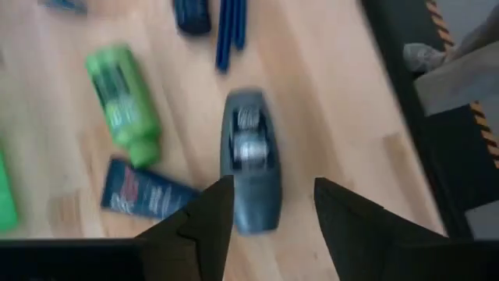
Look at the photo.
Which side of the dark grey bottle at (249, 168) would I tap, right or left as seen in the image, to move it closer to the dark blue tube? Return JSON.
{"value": "right"}
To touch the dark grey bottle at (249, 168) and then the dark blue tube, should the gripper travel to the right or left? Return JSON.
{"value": "left"}
